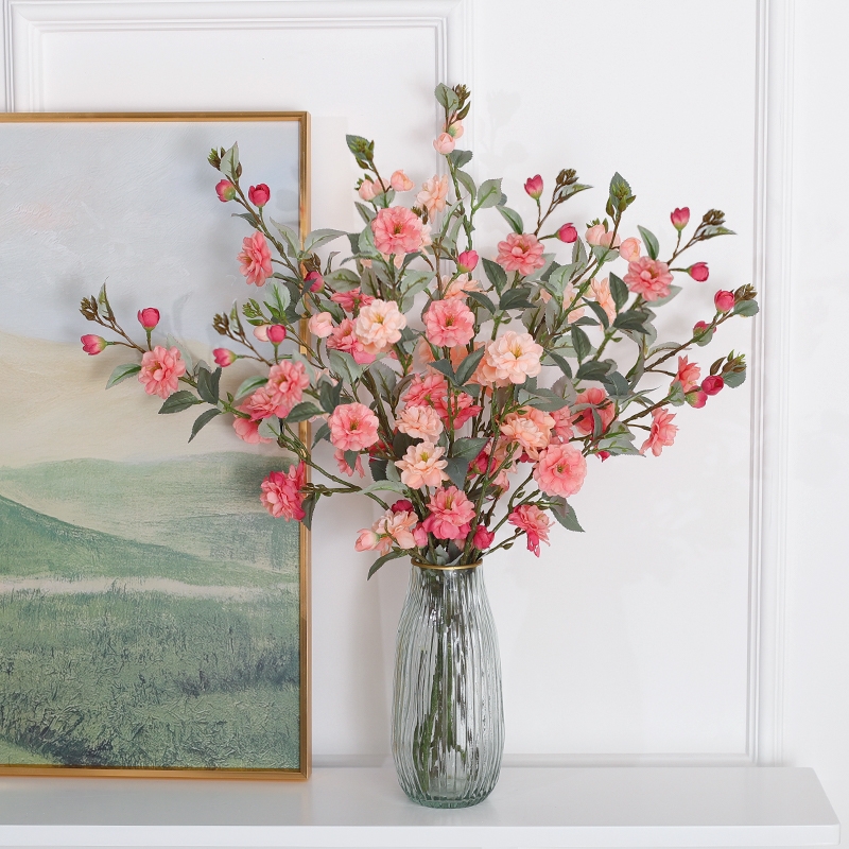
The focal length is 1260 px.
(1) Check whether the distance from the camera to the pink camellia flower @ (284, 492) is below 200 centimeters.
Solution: Yep.
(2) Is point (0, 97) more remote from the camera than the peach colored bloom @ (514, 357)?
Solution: Yep.
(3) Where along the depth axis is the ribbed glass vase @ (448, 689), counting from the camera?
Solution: 122.4 centimeters.
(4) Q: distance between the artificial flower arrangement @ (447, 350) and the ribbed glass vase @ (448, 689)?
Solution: 32.9 centimeters.
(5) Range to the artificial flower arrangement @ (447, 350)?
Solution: 121.9 centimeters.
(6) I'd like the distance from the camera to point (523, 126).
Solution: 132.2 centimeters.
